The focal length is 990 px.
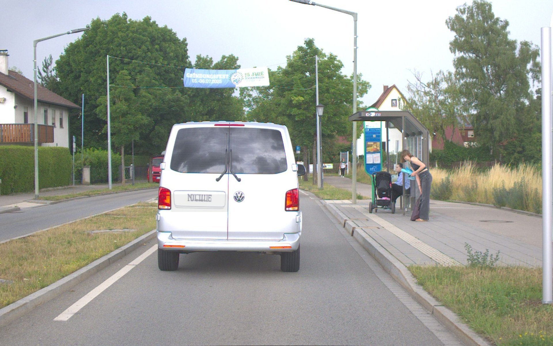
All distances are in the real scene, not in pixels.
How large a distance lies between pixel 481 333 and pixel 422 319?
152 cm

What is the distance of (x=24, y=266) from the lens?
513 inches

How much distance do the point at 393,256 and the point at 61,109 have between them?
60572 millimetres

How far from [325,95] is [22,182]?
18.9m

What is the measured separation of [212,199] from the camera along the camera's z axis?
11873mm

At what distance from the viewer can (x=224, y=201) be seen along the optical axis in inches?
468

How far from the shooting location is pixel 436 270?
11729mm

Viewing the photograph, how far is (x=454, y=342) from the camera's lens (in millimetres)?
8213

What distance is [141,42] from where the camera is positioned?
253 ft

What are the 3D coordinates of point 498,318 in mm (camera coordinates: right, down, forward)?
(1915, 1269, 8452)

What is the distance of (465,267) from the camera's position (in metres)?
12.6

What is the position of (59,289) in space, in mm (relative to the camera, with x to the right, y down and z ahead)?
(-2288, 1263, 10475)

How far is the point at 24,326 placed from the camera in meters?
8.75

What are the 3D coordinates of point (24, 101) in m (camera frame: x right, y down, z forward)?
(-16.48, -4.48, 65.15)

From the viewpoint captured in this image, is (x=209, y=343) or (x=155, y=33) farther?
(x=155, y=33)

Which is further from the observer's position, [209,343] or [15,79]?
[15,79]

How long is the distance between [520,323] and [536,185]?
64.9 feet

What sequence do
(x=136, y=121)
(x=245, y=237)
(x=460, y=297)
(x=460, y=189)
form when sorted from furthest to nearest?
(x=136, y=121) > (x=460, y=189) > (x=245, y=237) > (x=460, y=297)

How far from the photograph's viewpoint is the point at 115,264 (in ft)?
43.9

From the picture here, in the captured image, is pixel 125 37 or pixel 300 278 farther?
pixel 125 37

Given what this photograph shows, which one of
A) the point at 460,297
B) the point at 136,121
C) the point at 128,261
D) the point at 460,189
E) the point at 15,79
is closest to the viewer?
the point at 460,297

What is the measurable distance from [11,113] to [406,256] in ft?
180

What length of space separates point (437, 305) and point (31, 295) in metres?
4.14
